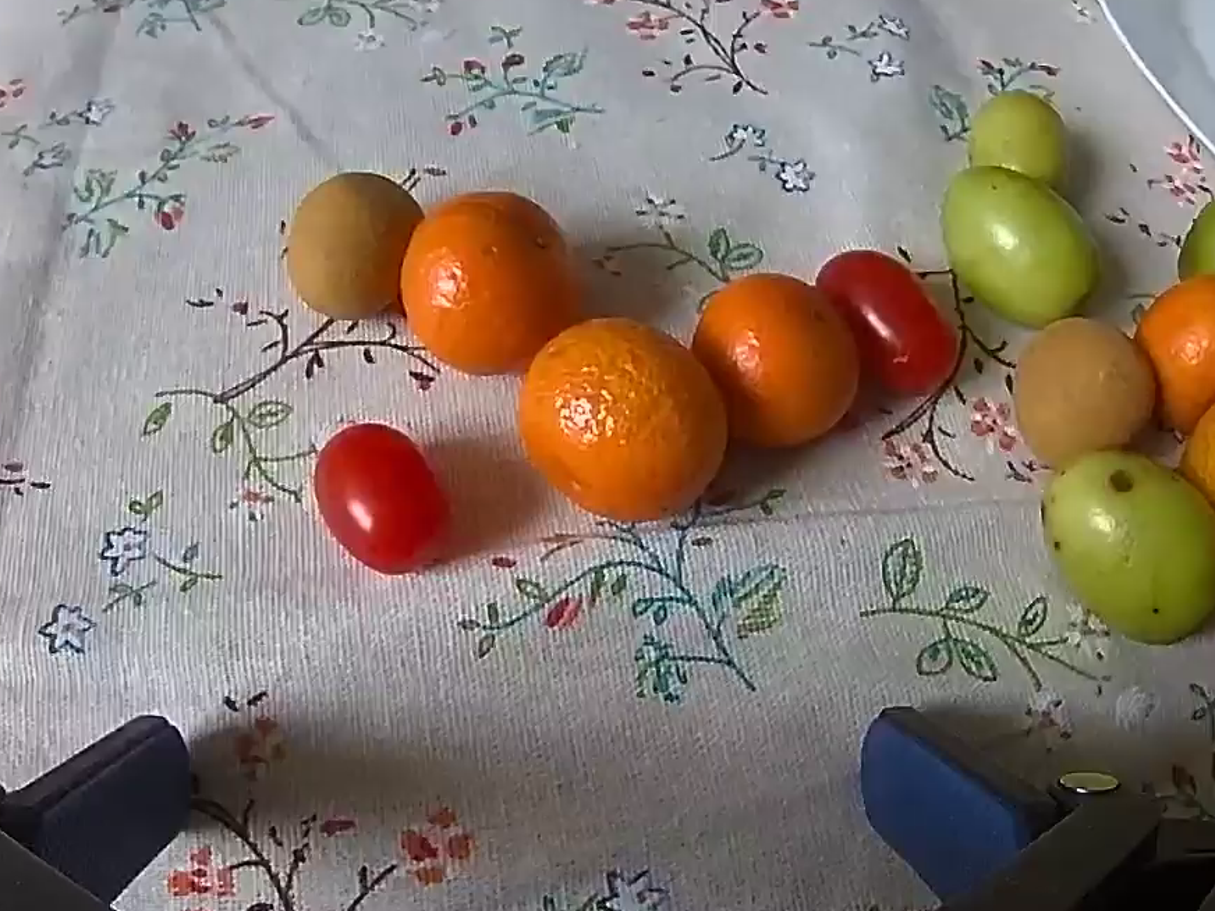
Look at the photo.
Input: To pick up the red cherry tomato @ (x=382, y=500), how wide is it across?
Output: Approx. 0.019 metres
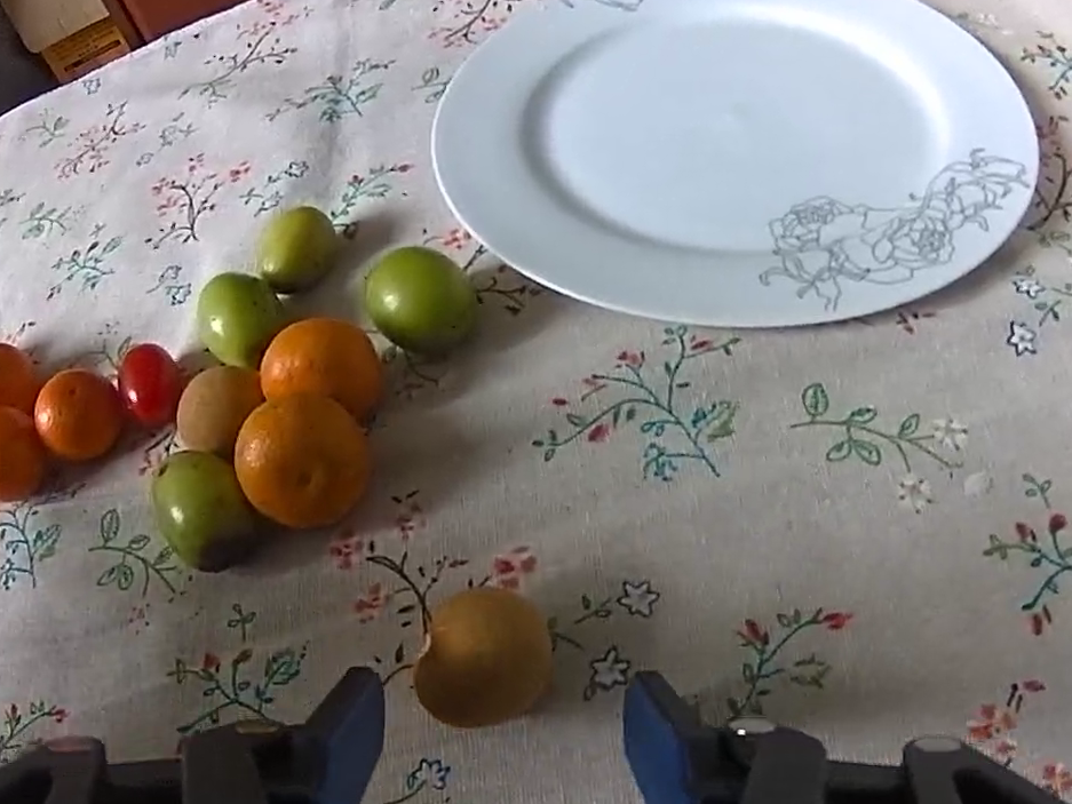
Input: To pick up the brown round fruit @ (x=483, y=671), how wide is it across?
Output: Approx. 0.027 metres
